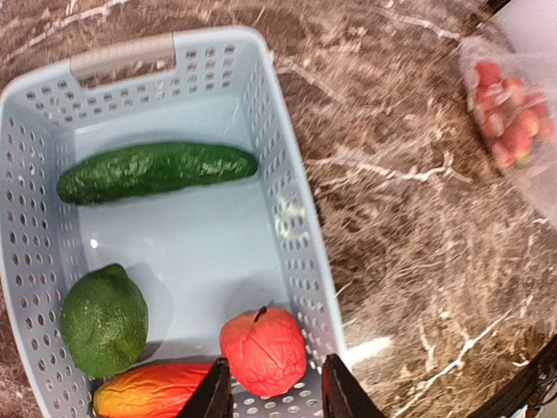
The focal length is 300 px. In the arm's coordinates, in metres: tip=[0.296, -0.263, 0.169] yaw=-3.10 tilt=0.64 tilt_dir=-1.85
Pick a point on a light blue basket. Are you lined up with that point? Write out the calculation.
Light blue basket: pixel (213, 252)
Spot straight below the gripper: (238, 314)
Error right in the picture ≈ -0.017 m
Error up in the picture ≈ 0.048 m
Picture right, in the arm's axes = (cos(yaw), sin(yaw)) = (cos(-3.10), sin(-3.10)) = (-0.999, -0.042)
Picture up, in the arm's axes = (-sin(yaw), cos(yaw)) = (0.042, -0.999)
Move = error right × picture right + error up × picture up = -0.017 × (-0.999, -0.042) + 0.048 × (0.042, -0.999) = (0.019, -0.047) m
Goal = tip + move = (0.296, -0.263) + (0.019, -0.047) = (0.315, -0.310) m
Length of the move = √(0.019² + (-0.047)²) = 0.051 m
Lined up (within 0.02 m)? 0.051 ≥ 0.02, so no
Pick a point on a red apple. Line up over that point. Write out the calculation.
Red apple: pixel (262, 343)
Spot straight below the gripper: (238, 314)
Error right in the picture ≈ 0.012 m
Error up in the picture ≈ -0.016 m
Picture right, in the arm's axes = (cos(yaw), sin(yaw)) = (cos(-3.10), sin(-3.10)) = (-0.999, -0.042)
Picture up, in the arm's axes = (-sin(yaw), cos(yaw)) = (0.042, -0.999)
Move = error right × picture right + error up × picture up = 0.012 × (-0.999, -0.042) + (-0.016) × (0.042, -0.999) = (-0.013, 0.015) m
Goal = tip + move = (0.296, -0.263) + (-0.013, 0.015) = (0.283, -0.248) m
Length of the move = √((-0.013)² + 0.015²) = 0.01985 m
Already lined up (within 0.02 m)? 0.01985 < 0.02, so yes
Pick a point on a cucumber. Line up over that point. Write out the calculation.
Cucumber: pixel (159, 167)
Spot straight below the gripper: (238, 314)
Error right in the picture ≈ -0.060 m
Error up in the picture ≈ 0.110 m
Picture right, in the arm's axes = (cos(yaw), sin(yaw)) = (cos(-3.10), sin(-3.10)) = (-0.999, -0.042)
Picture up, in the arm's axes = (-sin(yaw), cos(yaw)) = (0.042, -0.999)
Move = error right × picture right + error up × picture up = -0.060 × (-0.999, -0.042) + 0.110 × (0.042, -0.999) = (0.065, -0.107) m
Goal = tip + move = (0.296, -0.263) + (0.065, -0.107) = (0.361, -0.370) m
Length of the move = √(0.065² + (-0.107)²) = 0.125 m
Already lined up (within 0.02 m)? 0.125 ≥ 0.02, so no
